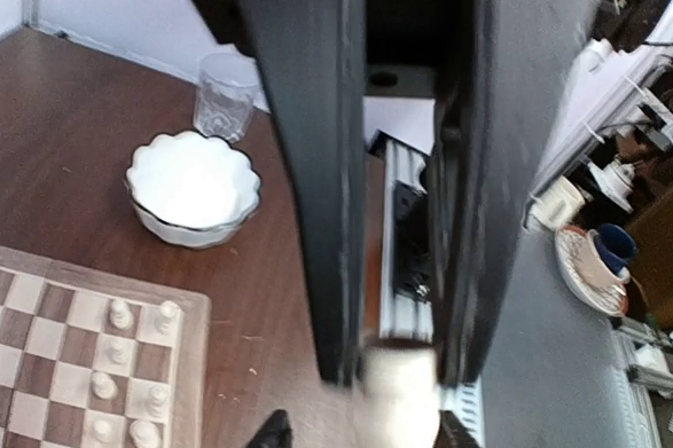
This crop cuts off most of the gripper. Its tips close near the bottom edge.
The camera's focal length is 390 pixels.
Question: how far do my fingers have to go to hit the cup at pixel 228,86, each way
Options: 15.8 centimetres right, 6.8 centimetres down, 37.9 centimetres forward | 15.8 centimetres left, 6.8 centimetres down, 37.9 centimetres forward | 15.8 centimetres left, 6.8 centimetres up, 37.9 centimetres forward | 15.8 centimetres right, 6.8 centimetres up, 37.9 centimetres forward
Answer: 15.8 centimetres left, 6.8 centimetres up, 37.9 centimetres forward

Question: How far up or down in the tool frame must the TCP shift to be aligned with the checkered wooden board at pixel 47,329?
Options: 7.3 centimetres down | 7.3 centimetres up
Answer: 7.3 centimetres down

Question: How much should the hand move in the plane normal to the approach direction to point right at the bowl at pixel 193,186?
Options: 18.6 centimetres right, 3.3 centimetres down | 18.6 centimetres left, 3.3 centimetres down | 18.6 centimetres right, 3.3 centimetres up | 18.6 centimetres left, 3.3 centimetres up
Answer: 18.6 centimetres left, 3.3 centimetres down

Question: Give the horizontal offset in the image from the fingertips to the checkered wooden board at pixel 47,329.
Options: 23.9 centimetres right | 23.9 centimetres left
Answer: 23.9 centimetres left

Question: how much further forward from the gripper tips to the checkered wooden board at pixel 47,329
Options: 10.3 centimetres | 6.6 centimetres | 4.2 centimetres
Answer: 10.3 centimetres

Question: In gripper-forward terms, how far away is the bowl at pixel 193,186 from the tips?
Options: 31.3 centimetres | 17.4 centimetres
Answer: 31.3 centimetres

